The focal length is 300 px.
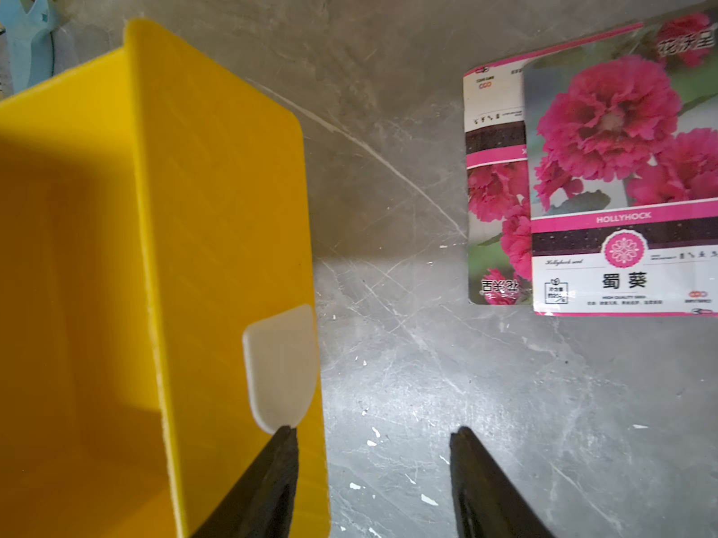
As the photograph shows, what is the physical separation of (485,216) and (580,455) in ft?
0.62

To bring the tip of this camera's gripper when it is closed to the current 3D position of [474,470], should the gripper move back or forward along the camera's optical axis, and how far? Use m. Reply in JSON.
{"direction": "back", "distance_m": 0.025}

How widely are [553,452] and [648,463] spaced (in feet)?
0.20

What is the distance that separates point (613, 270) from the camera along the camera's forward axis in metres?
0.21

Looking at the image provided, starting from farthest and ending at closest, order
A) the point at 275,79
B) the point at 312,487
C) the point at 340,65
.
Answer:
the point at 275,79 > the point at 340,65 > the point at 312,487

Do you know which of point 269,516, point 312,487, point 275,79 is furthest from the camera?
point 275,79

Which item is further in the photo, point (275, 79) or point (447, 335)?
point (275, 79)

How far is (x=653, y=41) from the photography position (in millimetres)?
188

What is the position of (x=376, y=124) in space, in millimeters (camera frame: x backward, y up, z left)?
(-273, 121, -17)

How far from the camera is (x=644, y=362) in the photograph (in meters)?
0.21

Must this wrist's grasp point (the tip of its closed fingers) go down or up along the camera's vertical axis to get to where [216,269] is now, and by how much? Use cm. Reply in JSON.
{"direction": "up", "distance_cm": 5.1}

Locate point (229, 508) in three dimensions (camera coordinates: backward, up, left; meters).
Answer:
(-0.067, -0.049, 0.028)

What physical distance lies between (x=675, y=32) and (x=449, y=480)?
0.35m

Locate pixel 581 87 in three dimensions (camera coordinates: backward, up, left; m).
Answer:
(-0.204, 0.117, -0.154)

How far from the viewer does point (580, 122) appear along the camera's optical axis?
0.21 meters

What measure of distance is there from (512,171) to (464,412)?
193mm

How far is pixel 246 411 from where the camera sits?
0.10 m

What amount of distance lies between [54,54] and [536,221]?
676 millimetres

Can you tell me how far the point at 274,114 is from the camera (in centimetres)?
11.4

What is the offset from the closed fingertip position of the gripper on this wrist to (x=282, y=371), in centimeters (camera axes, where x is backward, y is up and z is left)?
(-1.9, 1.5, 3.1)

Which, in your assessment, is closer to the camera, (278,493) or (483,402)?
(278,493)

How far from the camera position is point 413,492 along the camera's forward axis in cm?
29.3

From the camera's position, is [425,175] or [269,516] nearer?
[269,516]

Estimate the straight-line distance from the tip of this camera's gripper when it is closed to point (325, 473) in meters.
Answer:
0.06

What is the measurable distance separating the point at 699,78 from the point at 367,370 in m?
0.31

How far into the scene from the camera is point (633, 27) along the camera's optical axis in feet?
0.64

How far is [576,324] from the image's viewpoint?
224 mm
